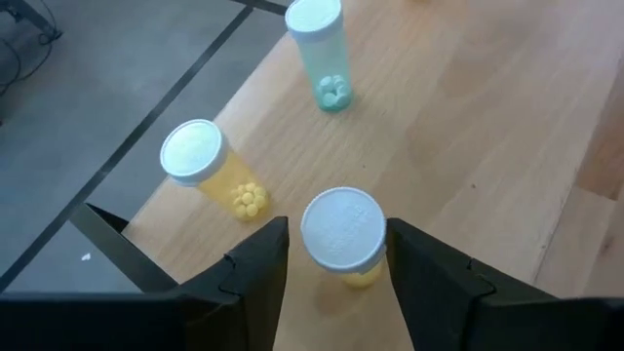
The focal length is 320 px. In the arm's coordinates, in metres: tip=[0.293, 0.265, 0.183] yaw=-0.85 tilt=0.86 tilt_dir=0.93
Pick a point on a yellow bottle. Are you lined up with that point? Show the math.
Yellow bottle: at (342, 235)
Going straight down, the gripper lands at: (343, 233)
Gap right in the image ≈ 0.002 m
Gap up in the image ≈ -0.006 m
Image right, in the arm's axes = (cos(yaw), sin(yaw)) = (cos(-0.85), sin(-0.85)) = (0.660, -0.751)
Image up, in the arm's axes = (-sin(yaw), cos(yaw)) = (0.751, 0.660)
Move = gap right × image right + gap up × image up = 0.002 × (0.660, -0.751) + (-0.006) × (0.751, 0.660) = (-0.003, -0.005) m
Goal = tip + move = (0.293, 0.265) + (-0.003, -0.005) = (0.290, 0.260) m
Distance to move = √((-0.003)² + (-0.005)²) = 0.006 m
Lined up (within 0.02 m)? 0.006 < 0.02, so yes
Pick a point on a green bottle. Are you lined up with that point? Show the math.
Green bottle: at (321, 54)
Going straight down, the gripper lands at: (343, 233)
Gap right in the image ≈ -0.007 m
Gap up in the image ≈ 0.092 m
Image right, in the arm's axes = (cos(yaw), sin(yaw)) = (cos(-0.85), sin(-0.85)) = (0.660, -0.751)
Image up, in the arm's axes = (-sin(yaw), cos(yaw)) = (0.751, 0.660)
Move = gap right × image right + gap up × image up = -0.007 × (0.660, -0.751) + 0.092 × (0.751, 0.660) = (0.064, 0.066) m
Goal = tip + move = (0.293, 0.265) + (0.064, 0.066) = (0.357, 0.331) m
Distance to move = √(0.064² + 0.066²) = 0.092 m
Lined up (within 0.02 m)? 0.092 ≥ 0.02, so no
